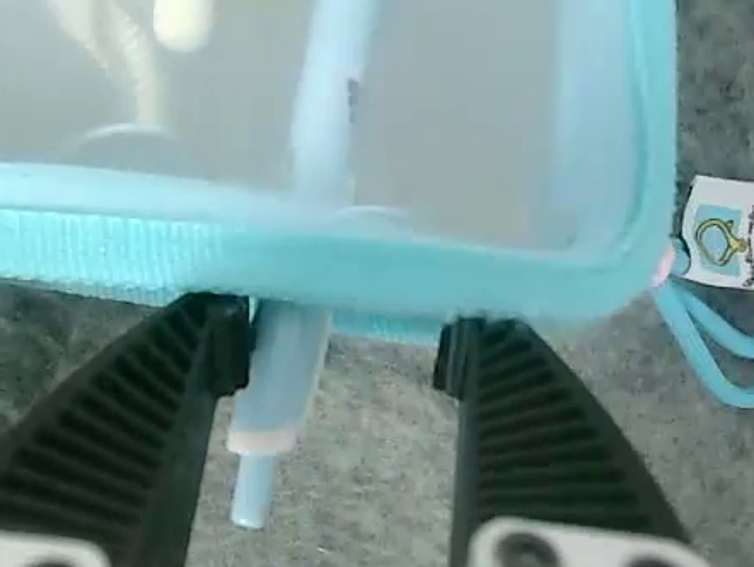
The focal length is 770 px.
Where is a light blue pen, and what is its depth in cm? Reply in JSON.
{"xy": [278, 400], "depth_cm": 13.0}
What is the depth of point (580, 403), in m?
0.097
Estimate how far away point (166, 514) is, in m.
0.087
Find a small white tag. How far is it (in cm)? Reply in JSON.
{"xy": [727, 233], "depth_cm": 22.3}
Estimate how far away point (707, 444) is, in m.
0.240
